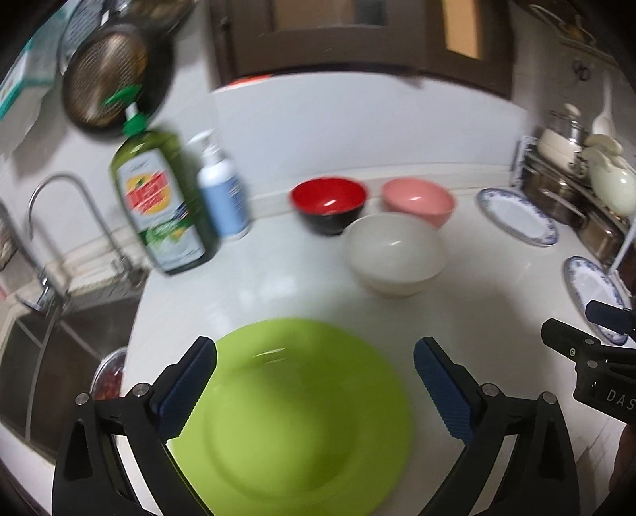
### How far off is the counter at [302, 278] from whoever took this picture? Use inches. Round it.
12 inches

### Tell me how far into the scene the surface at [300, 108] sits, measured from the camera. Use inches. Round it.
13 inches

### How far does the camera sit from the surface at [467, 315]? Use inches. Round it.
10 inches

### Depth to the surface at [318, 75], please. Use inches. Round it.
11 inches

